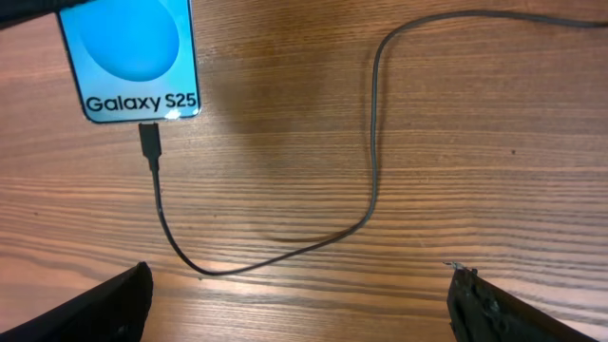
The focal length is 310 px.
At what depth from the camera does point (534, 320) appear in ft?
0.207

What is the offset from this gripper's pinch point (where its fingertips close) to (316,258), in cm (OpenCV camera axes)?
(1.7, 5.6, 22.2)

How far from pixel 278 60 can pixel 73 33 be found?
0.171 meters

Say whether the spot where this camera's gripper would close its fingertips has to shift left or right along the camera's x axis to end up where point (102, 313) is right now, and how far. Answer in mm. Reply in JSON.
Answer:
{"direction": "left", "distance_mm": 46}

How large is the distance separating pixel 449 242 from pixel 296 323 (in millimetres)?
180

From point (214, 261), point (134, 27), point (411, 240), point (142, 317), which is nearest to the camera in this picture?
point (142, 317)

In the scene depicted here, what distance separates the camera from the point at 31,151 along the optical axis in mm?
391

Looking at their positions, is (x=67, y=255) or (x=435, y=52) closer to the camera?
(x=435, y=52)

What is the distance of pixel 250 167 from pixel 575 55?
295 mm

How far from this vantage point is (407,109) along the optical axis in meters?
0.277

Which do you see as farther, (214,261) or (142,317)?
(214,261)

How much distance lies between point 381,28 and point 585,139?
19.0 cm

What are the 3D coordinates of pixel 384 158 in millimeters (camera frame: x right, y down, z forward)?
(78, -11, 288)

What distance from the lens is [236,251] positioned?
13.32 inches

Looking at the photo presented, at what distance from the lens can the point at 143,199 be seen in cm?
35.9

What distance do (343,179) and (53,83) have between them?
36.5 cm

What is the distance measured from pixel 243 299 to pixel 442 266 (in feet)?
0.696

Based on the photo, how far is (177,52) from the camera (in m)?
0.184

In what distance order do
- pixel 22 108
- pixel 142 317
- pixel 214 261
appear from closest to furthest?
1. pixel 142 317
2. pixel 214 261
3. pixel 22 108

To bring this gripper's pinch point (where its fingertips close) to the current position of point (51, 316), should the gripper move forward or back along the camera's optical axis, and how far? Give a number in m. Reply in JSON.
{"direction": "back", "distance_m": 0.033}

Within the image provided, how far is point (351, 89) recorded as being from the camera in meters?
0.287

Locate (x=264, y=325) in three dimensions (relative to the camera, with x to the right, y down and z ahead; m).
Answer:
(-0.041, 0.174, 0.343)

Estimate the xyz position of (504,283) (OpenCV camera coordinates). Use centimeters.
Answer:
(18.5, 10.3, 27.7)

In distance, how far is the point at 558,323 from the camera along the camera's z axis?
0.063 metres

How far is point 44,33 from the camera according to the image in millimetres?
363

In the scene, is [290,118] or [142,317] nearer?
[142,317]

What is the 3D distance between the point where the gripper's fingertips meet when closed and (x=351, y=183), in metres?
0.210
